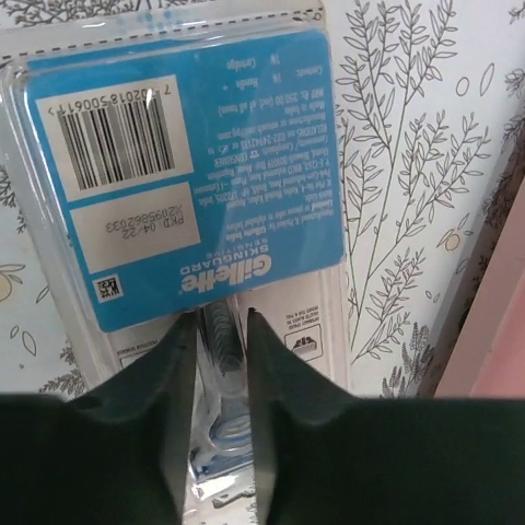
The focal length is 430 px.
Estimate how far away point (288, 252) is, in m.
0.13
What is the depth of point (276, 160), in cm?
12.2
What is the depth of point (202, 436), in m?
0.17
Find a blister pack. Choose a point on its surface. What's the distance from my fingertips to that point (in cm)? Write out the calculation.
Where the fingertips would meet: pixel (221, 322), depth ≈ 14.9 cm
Blister pack: pixel (165, 137), depth ≈ 11.0 cm
Forward = object depth - fingertip depth = 11.0 - 14.9 = -3.9 cm
Right of the fingertips ≈ -1.4 cm
Down from the fingertips ≈ -5.3 cm
Straight-line distance = √(forward² + right² + down²) = √((-3.9)² + (-1.4)² + (-5.3)²) = 6.7 cm
